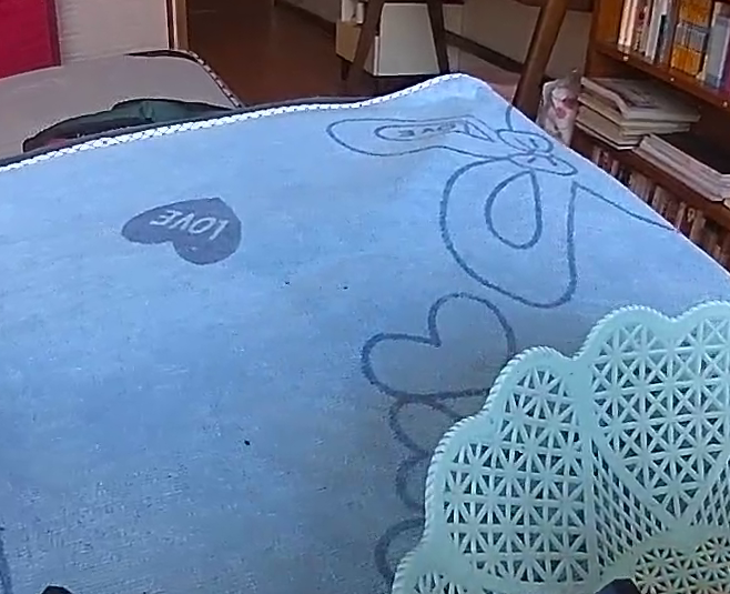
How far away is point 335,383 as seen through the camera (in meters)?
0.27

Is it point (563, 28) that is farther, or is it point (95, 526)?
point (563, 28)

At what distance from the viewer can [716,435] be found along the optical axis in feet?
0.72

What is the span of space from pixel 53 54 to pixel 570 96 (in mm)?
2200

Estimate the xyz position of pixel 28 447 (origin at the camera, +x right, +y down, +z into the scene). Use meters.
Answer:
(-0.130, 0.055, 0.235)

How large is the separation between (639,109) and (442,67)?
1.44 meters

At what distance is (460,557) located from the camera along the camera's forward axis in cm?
17.3

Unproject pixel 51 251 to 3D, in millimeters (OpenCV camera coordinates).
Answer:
(-171, -29, 348)

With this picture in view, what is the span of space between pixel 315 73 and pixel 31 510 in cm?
333.8

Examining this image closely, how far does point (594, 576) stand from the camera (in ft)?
0.65

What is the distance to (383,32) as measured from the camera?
277.5cm

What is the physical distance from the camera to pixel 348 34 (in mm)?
3023

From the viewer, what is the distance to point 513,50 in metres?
2.47

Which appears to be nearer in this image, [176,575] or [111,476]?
[176,575]

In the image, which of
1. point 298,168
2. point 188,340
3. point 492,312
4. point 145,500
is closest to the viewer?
point 145,500

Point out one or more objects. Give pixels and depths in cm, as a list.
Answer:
- blue cloth (166, 359): 28.0 cm

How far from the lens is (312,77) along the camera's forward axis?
10.773 feet

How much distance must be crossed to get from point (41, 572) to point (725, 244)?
1.64 metres
